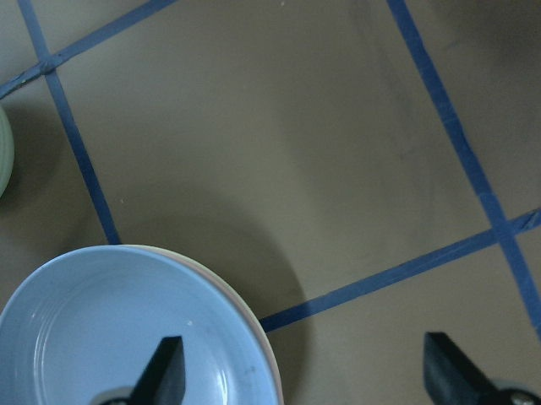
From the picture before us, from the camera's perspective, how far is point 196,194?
27.7cm

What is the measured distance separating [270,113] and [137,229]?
12.6 centimetres

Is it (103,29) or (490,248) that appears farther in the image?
(103,29)

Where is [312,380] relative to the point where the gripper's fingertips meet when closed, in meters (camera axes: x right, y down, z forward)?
(0.015, 0.063, 0.104)

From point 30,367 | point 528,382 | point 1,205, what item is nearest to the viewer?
point 528,382

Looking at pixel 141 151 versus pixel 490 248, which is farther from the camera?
pixel 141 151

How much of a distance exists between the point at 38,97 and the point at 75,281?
0.143m

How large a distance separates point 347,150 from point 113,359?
0.220 metres

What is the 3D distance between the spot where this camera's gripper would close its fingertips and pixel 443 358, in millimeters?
55

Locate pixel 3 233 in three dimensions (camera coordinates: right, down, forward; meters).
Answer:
(-0.207, 0.024, 0.301)

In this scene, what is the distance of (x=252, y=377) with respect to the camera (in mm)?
256

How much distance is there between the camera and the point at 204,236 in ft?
0.905

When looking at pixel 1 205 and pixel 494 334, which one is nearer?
pixel 494 334

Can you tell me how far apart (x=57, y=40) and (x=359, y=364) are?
31.9 cm

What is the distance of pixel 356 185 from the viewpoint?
0.260 m

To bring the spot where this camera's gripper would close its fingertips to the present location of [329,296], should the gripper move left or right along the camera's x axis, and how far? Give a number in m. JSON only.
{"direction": "right", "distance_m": 0.026}

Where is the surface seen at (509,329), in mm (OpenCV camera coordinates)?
(149, 80, 245)

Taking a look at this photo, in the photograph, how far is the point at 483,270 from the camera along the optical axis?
24.8 centimetres

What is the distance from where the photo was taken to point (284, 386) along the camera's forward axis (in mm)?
269

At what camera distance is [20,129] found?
0.981 feet

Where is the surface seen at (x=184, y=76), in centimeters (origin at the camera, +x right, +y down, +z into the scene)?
(-6.2, -9.0, 27.8)

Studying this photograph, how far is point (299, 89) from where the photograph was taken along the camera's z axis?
265 millimetres

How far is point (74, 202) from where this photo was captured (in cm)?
29.2

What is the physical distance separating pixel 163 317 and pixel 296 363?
0.096 meters

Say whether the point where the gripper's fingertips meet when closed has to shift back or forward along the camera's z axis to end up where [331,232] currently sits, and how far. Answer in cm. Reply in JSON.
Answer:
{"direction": "forward", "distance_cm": 10.2}

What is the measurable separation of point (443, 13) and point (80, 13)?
25.6cm

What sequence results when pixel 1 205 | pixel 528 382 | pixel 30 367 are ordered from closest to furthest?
pixel 528 382, pixel 30 367, pixel 1 205
